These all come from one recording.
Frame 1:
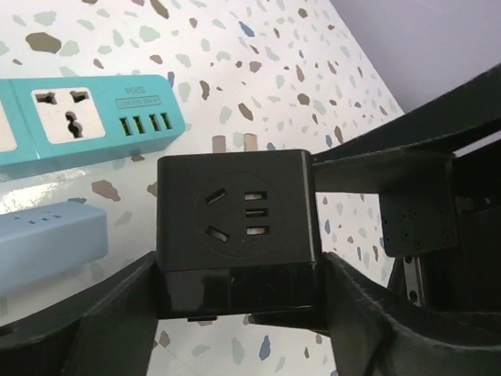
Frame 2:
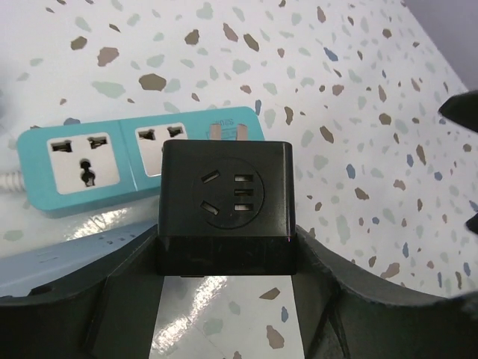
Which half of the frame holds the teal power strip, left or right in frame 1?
Left.
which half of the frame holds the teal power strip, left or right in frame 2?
Left.
